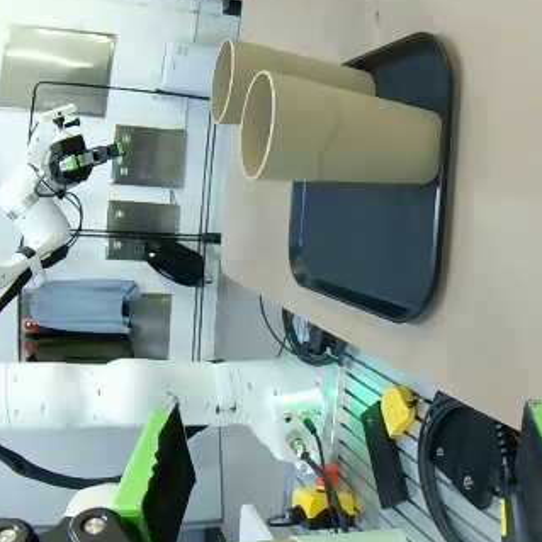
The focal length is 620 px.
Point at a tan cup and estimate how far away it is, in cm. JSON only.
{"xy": [306, 131], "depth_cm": 44.6}
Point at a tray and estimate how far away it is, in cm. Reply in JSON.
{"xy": [366, 242], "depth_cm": 63.5}
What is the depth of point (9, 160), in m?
3.84
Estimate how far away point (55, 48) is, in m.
3.88
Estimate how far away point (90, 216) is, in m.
4.08
